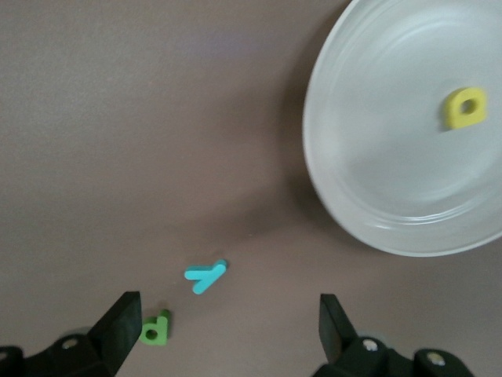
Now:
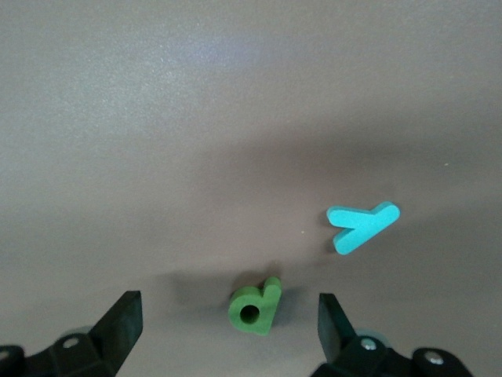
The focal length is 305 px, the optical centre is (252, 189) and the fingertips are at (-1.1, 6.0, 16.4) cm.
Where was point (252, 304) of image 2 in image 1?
[151, 329]
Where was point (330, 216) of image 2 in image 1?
[185, 275]
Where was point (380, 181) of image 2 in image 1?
[213, 250]
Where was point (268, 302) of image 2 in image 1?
[160, 326]
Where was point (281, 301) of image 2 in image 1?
[171, 323]
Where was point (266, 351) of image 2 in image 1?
[169, 352]
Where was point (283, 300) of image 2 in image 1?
[172, 322]
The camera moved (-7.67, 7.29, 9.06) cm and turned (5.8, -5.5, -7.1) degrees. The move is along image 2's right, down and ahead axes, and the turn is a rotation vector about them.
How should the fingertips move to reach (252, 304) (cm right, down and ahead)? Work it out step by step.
Match in image 1: (151, 329)
Lens distortion: small
Without the rotation = (151, 329) rotated by (-5.8, 5.5, 7.1) degrees = (160, 351)
Shift in x = 160 - 252 = -92 px
Pixels from centre = 160 - 252 = -92 px
Depth = (focal length * move right - pixels from centre * move ahead) / shift = (305 * (-7.67) - (-92) * 9.06) / (-92) = (-2339.35 - (-833.52)) / (-92) = -1505.83 / (-92) = 16.4 cm
Right of the camera = (x - centre x) * depth / focal length = (252 - 252) * 16.4 / 305 = 0.0 cm
Down from the camera = (y - centre y) * depth / focal length = (304 - 189) * 16.4 / 305 = 6.2 cm
Offset = (right, down, depth) - fingertips = (0.0, 6.2, 16.4) - (-1.1, 6.0, 16.4) = (1.1, 0.2, 0.0) cm
Between the fingers? yes
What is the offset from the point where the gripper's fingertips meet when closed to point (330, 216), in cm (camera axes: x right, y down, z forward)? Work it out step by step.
Match in image 1: (185, 275)
Lens distortion: small
Without the rotation = (185, 275) rotated by (-5.8, 5.5, 7.1) degrees = (201, 300)
Shift in x = 201 - 330 = -129 px
Pixels from centre = 201 - 252 = -51 px
Depth = (focal length * move right - pixels from centre * move ahead) / shift = (305 * (-7.67) - (-51) * 9.06) / (-129) = (-2339.35 - (-462.06)) / (-129) = -1877.29 / (-129) = 14.6 cm
Right of the camera = (x - centre x) * depth / focal length = (330 - 252) * 14.6 / 305 = 3.7 cm
Down from the camera = (y - centre y) * depth / focal length = (216 - 189) * 14.6 / 305 = 1.3 cm
Offset = (right, down, depth) - fingertips = (3.7, 1.3, 14.6) - (-1.1, 6.0, 16.4) = (4.8, -4.7, -1.8) cm
Between the fingers? no
